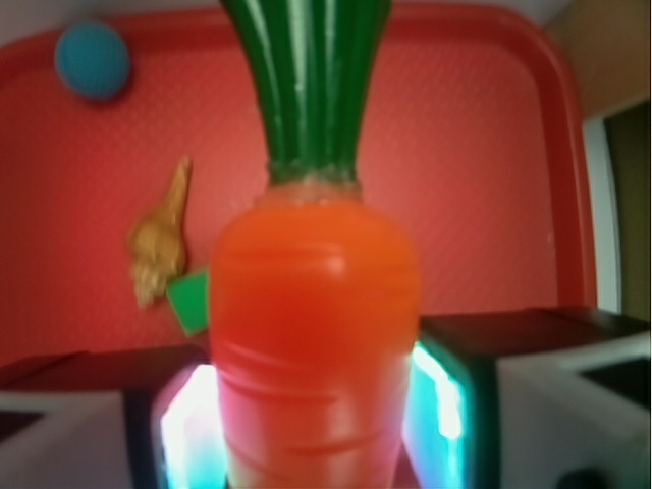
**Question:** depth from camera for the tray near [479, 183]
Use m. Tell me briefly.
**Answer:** From the lens, the tray near [479, 183] is about 0.212m away.

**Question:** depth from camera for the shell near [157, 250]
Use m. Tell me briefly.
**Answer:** From the lens, the shell near [157, 250] is about 0.180m away.

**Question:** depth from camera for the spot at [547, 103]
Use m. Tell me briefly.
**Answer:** From the lens, the spot at [547, 103] is about 0.208m away.

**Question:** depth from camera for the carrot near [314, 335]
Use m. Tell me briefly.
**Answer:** From the lens, the carrot near [314, 335] is about 0.061m away.

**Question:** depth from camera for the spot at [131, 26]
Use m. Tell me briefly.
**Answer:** From the lens, the spot at [131, 26] is about 0.199m away.

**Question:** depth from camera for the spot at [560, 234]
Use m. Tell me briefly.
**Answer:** From the lens, the spot at [560, 234] is about 0.207m away.

